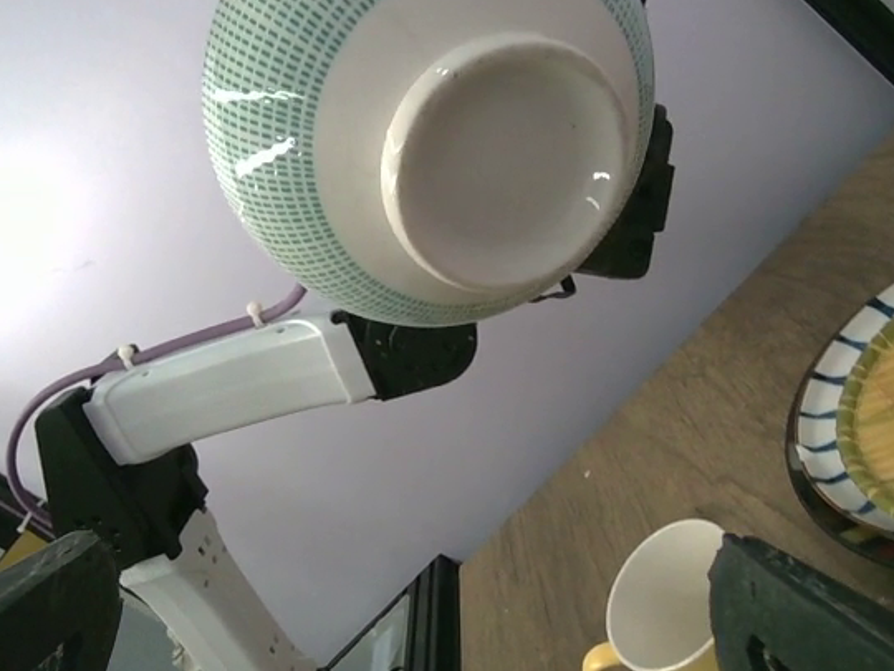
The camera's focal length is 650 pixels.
Prompt: Would you agree or disagree that, from the camera's view, the mug near [659, 630] is not on the gripper's right?
Response: Disagree

Prompt: To put the mug near [659, 630] dead centre, is aiming the camera a bit more to the left the correct fix?
Response: No

